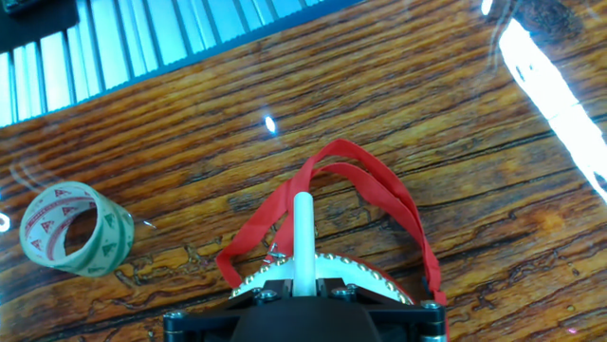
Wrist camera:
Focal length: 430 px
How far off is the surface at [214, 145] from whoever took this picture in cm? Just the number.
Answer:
50.1
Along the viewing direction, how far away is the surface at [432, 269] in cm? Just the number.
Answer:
39.8
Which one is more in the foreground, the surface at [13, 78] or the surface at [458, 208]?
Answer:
surface at [458, 208]
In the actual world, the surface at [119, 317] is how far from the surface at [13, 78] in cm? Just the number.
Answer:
37.7
